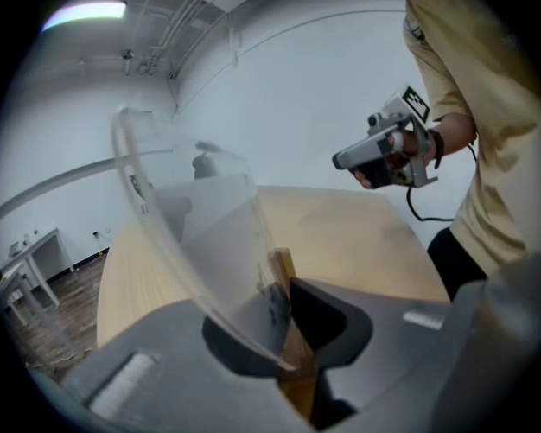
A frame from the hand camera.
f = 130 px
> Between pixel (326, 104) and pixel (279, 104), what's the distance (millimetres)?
345 mm
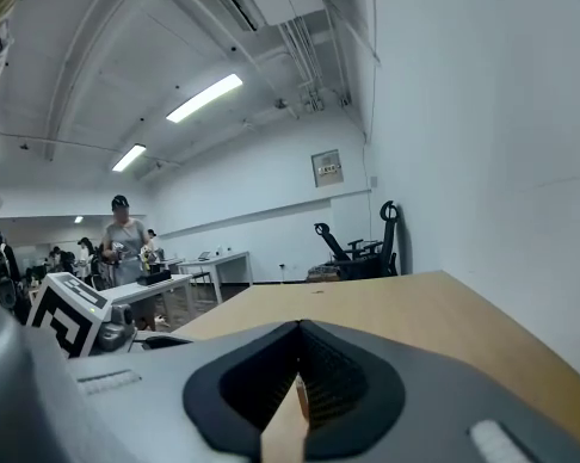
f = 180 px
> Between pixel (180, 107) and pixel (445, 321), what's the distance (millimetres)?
2845 mm
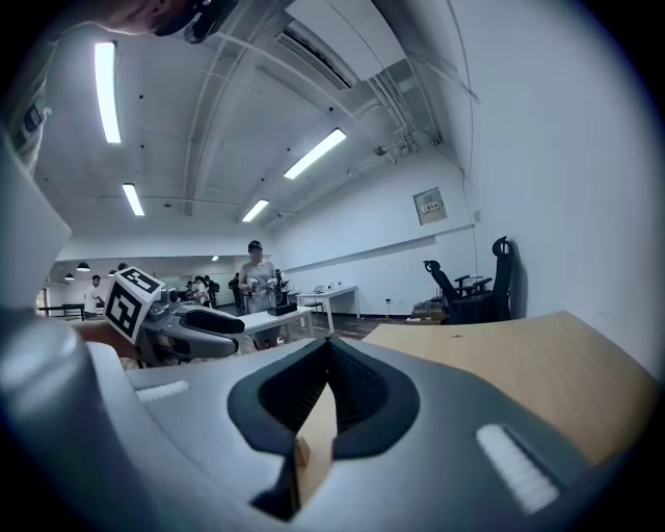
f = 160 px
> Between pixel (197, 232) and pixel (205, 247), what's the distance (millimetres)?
476 mm
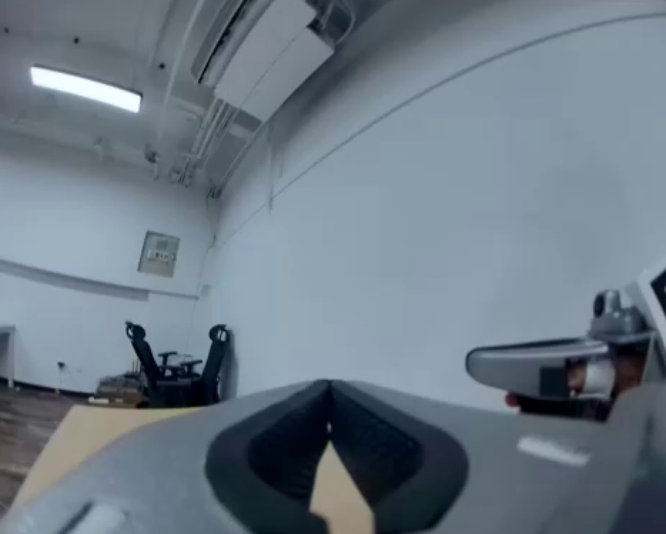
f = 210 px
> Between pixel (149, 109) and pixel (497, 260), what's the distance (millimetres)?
2926 mm
